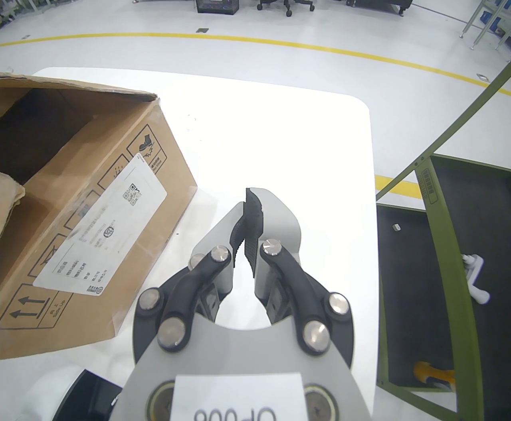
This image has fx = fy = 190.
Going straight from the brown cardboard box at (80, 149) to the white label at (88, 259) covers 9 cm.
Based on the photo, the length of the white label at (88, 259) is estimated at 13 cm.
